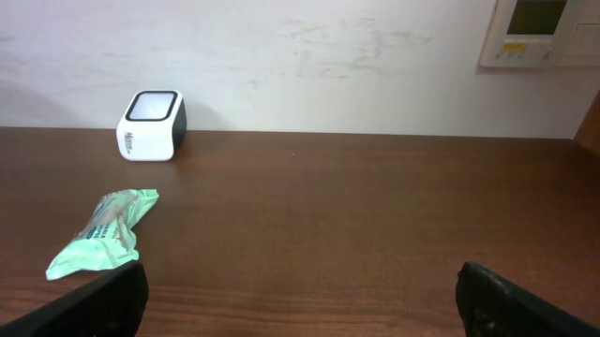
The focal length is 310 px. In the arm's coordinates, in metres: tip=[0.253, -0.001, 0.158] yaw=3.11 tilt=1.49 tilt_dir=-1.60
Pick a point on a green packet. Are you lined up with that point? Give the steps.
Green packet: pixel (101, 233)
Going straight down, the gripper lands: below the picture
Offset right in the picture ≈ -0.198 m
Offset up in the picture ≈ 0.167 m
Picture right, in the arm's axes = (cos(yaw), sin(yaw)) = (cos(3.11), sin(3.11)) = (-1.000, 0.032)
Picture up, in the arm's axes = (-sin(yaw), cos(yaw)) = (-0.032, -1.000)
Move = offset right × picture right + offset up × picture up = -0.198 × (-1.000, 0.032) + 0.167 × (-0.032, -1.000) = (0.193, -0.173) m
Target = tip + move = (0.253, -0.001) + (0.193, -0.173) = (0.446, -0.174) m
Length of the move = √(0.193² + (-0.173)²) = 0.259 m
Lined up (within 0.02 m)? 0.259 ≥ 0.02, so no
